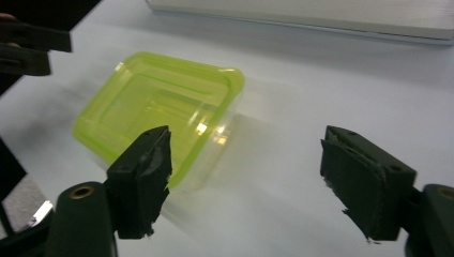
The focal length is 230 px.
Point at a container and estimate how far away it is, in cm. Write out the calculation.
Position in the image: (163, 90)
Edges: (102, 87), (227, 138)
Size in pixels = sqrt((227 - 102)^2 + (138 - 87)^2) = 135 px
True size: about 14.1 cm
Distance = focal length * true size / size in pixels = 230 * 14.1 / 135 = 24.0 cm
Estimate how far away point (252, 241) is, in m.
0.168
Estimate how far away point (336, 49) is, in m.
0.222
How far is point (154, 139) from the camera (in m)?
0.087
